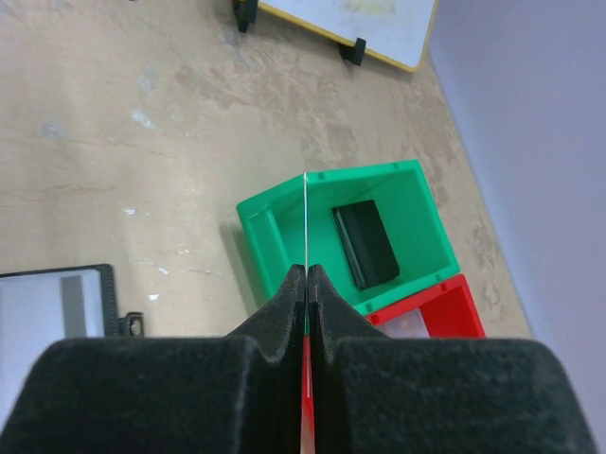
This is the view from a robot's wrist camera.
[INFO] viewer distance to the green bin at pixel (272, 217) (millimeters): 309
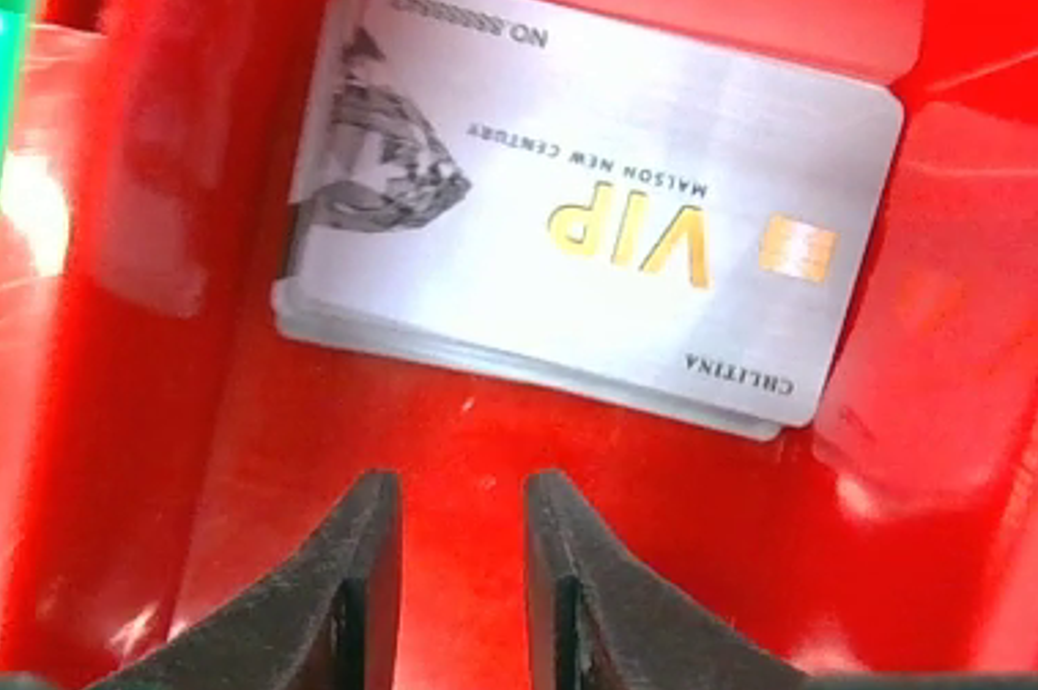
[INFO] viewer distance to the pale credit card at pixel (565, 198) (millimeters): 172
